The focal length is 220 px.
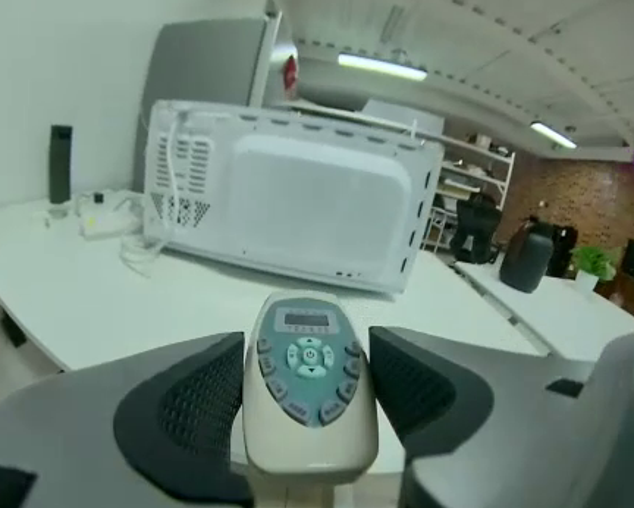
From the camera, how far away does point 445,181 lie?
3128 millimetres

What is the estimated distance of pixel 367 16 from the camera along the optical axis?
177.5 centimetres

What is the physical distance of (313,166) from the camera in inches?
10.41

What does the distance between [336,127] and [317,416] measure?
30.3 cm

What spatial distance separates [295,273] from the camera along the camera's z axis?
35.2 centimetres

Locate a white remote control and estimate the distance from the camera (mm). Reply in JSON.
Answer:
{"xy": [310, 379], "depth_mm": 83}

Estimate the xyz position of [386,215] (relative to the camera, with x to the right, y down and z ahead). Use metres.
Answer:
(0.094, -0.051, 0.286)

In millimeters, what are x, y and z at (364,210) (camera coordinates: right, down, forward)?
(64, -57, 286)

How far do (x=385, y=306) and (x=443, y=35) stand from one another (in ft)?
11.176

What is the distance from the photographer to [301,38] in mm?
2504

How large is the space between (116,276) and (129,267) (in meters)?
0.030

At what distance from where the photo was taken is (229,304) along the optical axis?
28.5 centimetres

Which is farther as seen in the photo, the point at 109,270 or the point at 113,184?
the point at 113,184

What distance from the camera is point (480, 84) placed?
8.157 ft

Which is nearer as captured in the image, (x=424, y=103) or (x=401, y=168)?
(x=401, y=168)

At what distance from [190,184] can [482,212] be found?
2869 mm

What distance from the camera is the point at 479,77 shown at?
232.1 centimetres

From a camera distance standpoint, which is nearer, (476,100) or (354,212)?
(354,212)
